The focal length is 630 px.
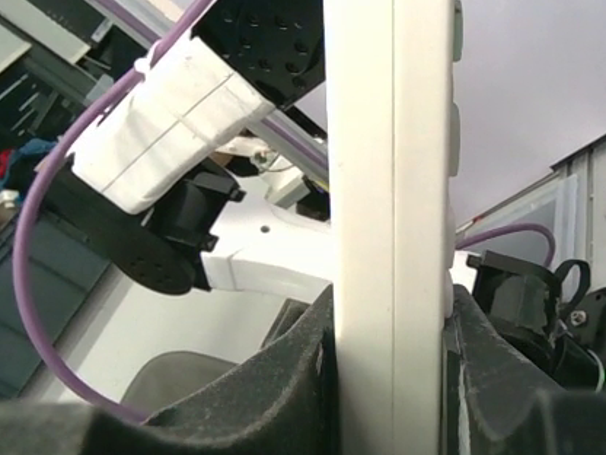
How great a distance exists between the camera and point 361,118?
0.098 m

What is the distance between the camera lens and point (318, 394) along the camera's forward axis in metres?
0.105

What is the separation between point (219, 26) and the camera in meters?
0.300

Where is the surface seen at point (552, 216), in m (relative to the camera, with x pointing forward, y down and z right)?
(0.672, -0.012, 0.279)

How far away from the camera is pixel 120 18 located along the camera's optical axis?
0.732 m

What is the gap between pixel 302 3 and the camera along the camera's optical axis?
0.269 metres

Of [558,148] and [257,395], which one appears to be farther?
[558,148]

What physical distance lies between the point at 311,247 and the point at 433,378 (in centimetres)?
35.1

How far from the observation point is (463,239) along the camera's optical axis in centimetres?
79.8

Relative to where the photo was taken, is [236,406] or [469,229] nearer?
[236,406]

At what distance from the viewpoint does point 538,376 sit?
0.087 metres

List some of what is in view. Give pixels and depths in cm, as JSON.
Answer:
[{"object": "remote", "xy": [389, 129], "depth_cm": 9.7}]

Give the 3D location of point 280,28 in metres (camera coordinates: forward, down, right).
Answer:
(0.284, -0.088, -0.009)

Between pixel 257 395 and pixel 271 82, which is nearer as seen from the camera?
pixel 257 395

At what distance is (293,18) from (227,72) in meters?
0.057

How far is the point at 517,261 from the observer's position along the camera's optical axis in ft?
1.459

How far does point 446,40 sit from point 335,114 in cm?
2.0

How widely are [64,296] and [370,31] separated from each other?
7.425 ft
